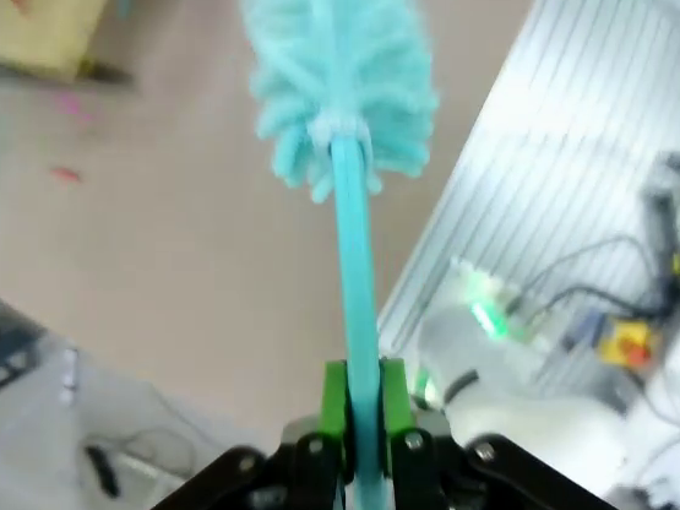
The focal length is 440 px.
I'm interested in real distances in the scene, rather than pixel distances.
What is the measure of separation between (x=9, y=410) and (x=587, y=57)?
2747mm

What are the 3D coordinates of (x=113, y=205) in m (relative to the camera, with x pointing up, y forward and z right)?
(0.065, 0.523, -0.293)

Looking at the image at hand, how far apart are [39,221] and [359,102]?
23.20 inches

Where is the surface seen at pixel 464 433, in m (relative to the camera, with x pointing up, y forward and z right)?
(-0.206, 0.474, 0.145)

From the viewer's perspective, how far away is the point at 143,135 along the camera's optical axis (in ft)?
1.634

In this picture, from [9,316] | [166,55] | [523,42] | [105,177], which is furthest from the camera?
[9,316]

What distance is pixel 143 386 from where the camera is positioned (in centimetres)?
167.8

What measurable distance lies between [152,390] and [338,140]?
1.832 m

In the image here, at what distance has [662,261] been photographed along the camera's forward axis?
2.078 feet

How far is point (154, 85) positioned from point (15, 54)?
186mm

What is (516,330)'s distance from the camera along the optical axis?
63.3 cm

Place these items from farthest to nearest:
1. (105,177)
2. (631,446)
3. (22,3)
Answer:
(631,446), (105,177), (22,3)

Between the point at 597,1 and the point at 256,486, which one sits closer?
the point at 256,486

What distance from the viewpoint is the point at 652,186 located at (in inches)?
24.41

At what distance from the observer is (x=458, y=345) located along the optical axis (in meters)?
0.601

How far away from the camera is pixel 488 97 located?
18.47 inches

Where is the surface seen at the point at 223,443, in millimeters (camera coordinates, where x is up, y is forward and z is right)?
(-798, 1735, -493)

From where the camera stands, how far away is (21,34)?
0.313 m

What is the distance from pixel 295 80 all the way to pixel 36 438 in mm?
2588

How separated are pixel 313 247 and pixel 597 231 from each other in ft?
1.536

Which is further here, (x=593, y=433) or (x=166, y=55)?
(x=166, y=55)

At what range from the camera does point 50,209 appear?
0.528m

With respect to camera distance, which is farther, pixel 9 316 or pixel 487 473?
pixel 9 316
